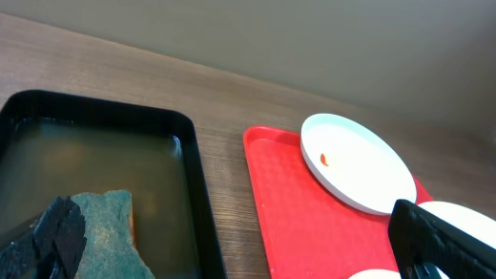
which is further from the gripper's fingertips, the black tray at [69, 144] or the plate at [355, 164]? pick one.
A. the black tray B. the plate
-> B
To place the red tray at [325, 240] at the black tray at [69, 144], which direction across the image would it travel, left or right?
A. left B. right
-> A
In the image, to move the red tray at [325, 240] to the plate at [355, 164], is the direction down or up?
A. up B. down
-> A
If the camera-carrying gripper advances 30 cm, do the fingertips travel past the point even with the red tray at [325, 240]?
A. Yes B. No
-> A
